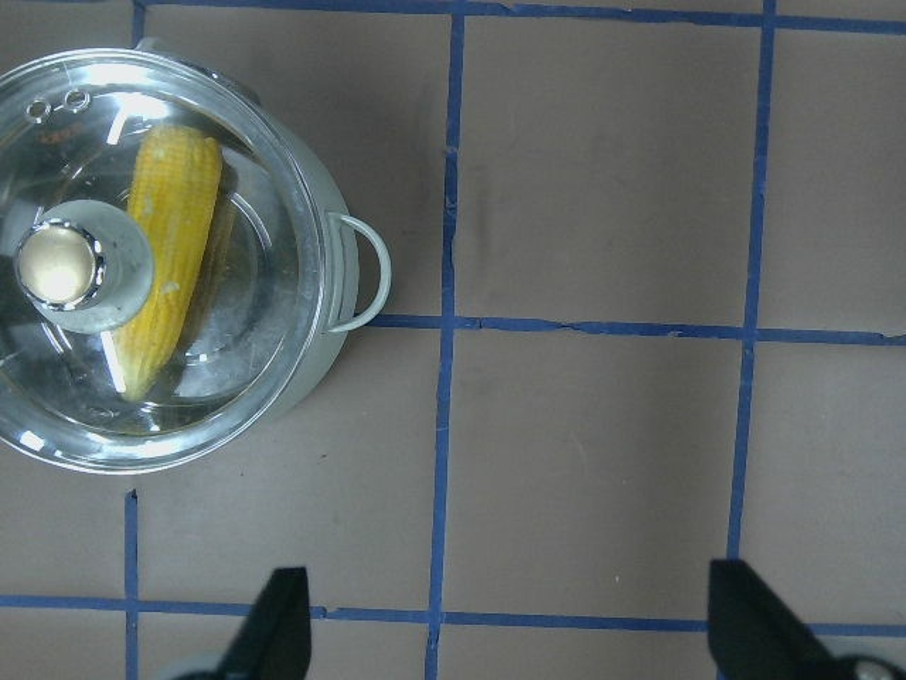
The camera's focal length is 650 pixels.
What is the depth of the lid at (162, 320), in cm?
38.1
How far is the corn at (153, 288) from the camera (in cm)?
41.5
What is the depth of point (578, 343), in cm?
51.2
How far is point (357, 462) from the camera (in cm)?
51.8
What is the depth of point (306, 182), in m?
0.375
